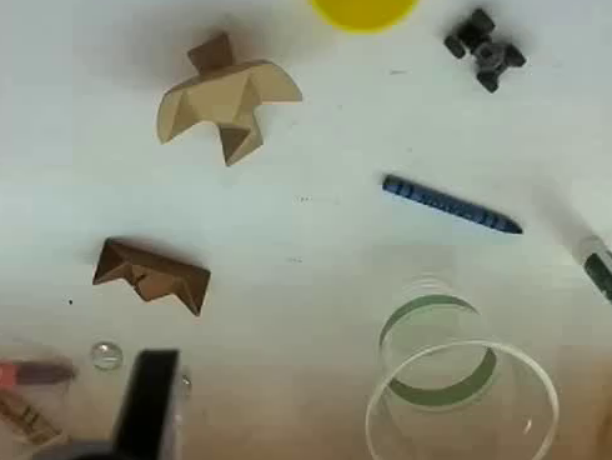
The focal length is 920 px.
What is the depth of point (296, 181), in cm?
50.9
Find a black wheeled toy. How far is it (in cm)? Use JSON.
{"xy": [487, 50], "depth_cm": 47.1}
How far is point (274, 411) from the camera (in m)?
0.577
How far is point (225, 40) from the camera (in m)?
0.473
